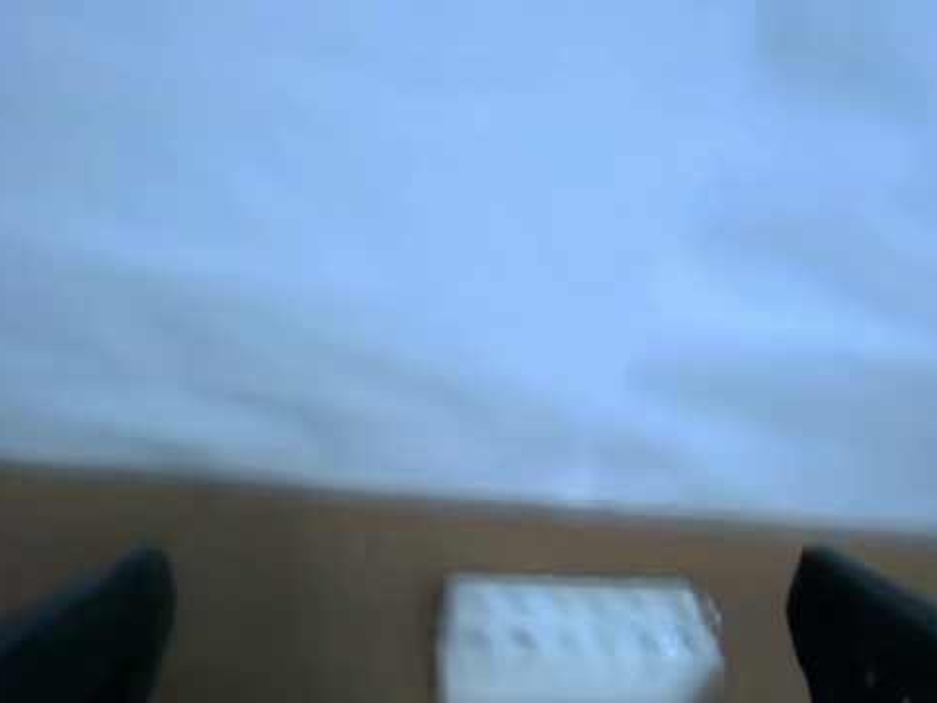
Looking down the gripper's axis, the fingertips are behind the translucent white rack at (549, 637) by 0.23 m.
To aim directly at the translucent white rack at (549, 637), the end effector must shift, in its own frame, down.
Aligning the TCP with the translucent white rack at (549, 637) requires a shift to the right.
